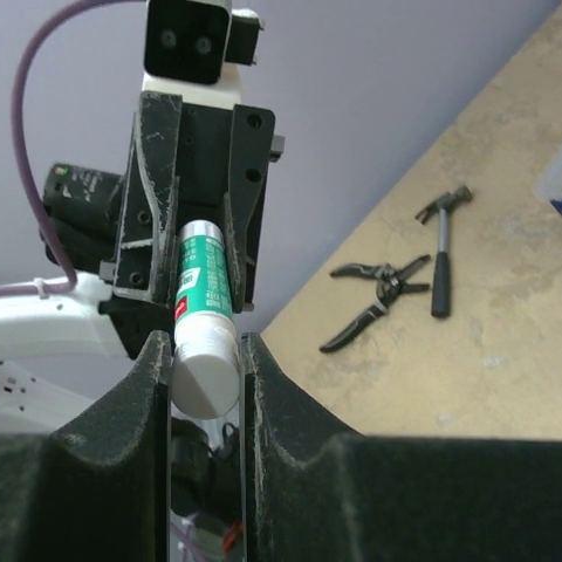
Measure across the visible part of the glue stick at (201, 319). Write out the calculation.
Actual size: about 1.6 cm
Opposite edges: (176, 319), (231, 319)
Size in the image = 231 - 176 = 55 px
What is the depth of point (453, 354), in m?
0.497
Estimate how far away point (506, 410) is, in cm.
42.5
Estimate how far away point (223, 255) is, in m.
0.191
